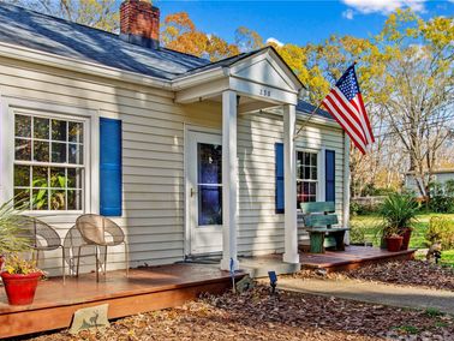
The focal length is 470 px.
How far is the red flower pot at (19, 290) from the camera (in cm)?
393.2
